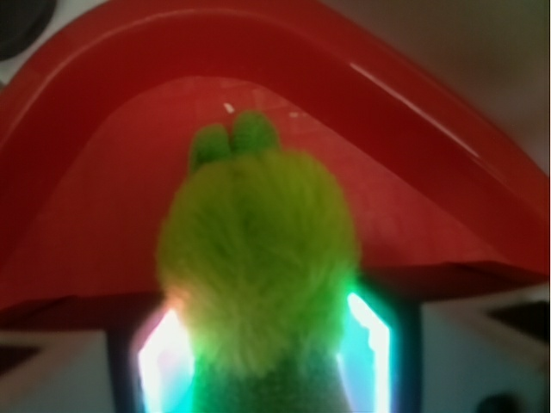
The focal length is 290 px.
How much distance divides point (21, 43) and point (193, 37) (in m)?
0.06

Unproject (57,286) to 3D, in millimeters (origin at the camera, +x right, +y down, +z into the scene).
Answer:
(-65, 24, 86)

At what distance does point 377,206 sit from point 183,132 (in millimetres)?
66

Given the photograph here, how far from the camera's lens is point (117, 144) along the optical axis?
8.8cm

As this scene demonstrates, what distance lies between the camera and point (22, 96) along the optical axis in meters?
0.07

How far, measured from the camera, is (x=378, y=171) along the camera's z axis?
3.56 inches

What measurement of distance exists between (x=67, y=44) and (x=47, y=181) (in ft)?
0.13

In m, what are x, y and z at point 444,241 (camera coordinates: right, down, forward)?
(0.060, 0.010, 0.090)

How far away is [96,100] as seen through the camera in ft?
0.27

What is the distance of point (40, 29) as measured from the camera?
0.296ft

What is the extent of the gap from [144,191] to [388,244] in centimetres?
7.9

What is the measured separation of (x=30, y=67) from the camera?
7.1 centimetres

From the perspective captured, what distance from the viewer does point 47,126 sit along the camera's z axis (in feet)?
0.25

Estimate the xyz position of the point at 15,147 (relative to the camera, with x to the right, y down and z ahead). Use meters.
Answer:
(-0.069, -0.018, 0.073)

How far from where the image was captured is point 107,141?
88 millimetres

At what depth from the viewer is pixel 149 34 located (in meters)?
0.08

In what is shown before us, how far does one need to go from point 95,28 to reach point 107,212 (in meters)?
0.05
